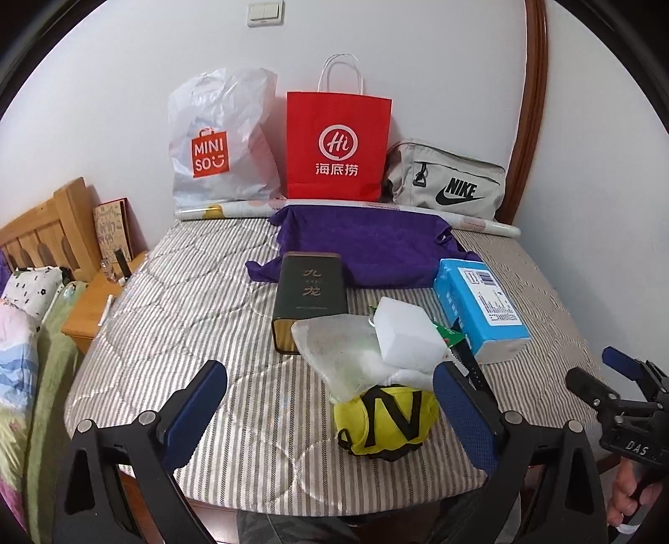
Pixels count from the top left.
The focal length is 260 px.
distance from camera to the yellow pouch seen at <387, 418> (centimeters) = 20.9
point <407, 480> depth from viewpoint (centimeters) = 18.9
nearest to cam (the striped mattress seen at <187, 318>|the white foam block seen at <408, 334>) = white foam block
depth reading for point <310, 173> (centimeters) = 54.9
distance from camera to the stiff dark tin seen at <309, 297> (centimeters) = 27.4
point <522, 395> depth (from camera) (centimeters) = 25.4
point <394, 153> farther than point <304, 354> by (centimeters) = 36.2
